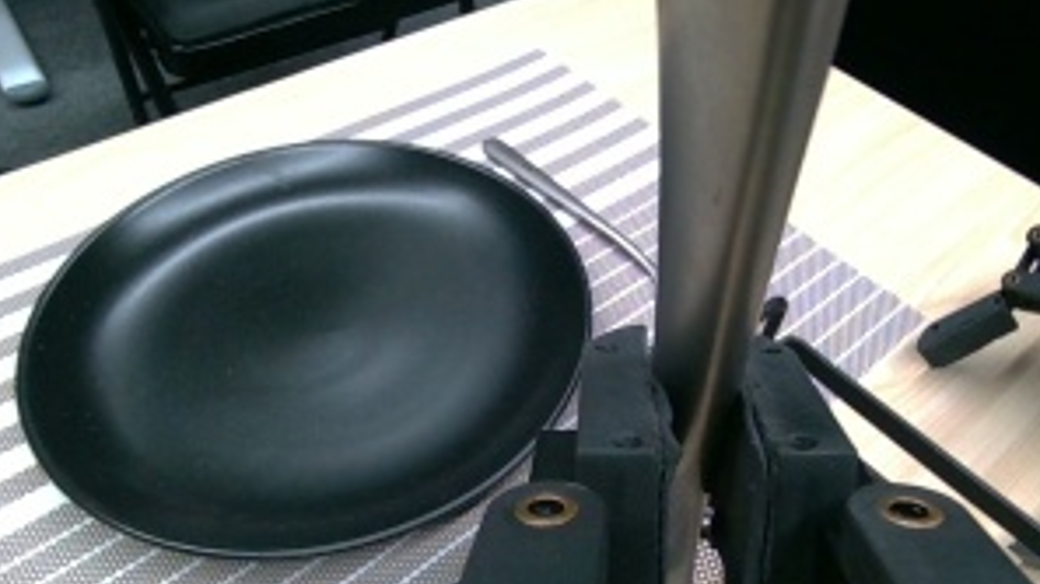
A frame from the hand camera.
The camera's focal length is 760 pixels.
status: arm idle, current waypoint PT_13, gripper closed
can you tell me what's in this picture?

a gripper is holding a shiny metal utensil beside a dark round plate on a placemat, with another piece of cutlery lying next to the plate on a light wooden table.

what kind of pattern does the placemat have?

it has stripes running across it.

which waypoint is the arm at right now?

it's at PT_13

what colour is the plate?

the plate is black.

Is the plate near <299, 323>'s width under 10 centimetres? Answer yes or no.

No.

